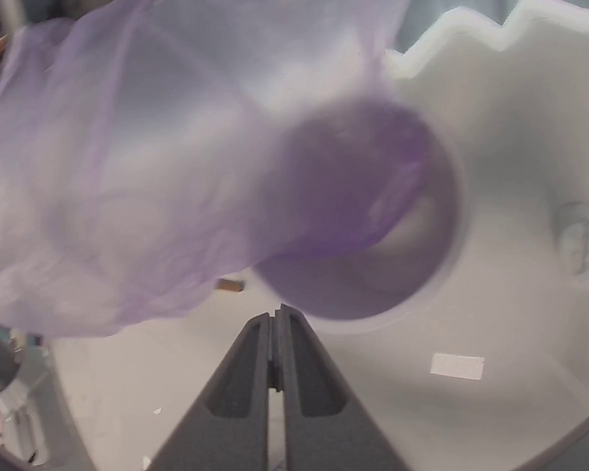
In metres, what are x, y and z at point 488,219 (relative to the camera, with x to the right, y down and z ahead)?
(0.284, -0.012, 0.329)

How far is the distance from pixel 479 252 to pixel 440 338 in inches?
5.19

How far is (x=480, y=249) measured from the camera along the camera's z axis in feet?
1.09

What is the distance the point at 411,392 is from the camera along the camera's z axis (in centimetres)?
33.7

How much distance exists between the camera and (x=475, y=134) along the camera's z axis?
347mm

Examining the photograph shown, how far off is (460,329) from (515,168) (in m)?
0.25

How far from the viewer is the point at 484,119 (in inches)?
13.35

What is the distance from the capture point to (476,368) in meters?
0.30

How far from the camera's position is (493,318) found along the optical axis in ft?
0.99

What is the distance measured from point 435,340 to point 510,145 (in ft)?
1.02

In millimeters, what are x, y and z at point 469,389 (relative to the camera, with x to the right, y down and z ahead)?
(239, 221, 299)

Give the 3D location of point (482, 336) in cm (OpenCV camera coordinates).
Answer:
(25.5, 14.7, 30.6)

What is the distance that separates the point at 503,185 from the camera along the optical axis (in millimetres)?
320

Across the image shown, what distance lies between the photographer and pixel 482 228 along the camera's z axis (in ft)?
1.09

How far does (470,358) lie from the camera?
1.012ft
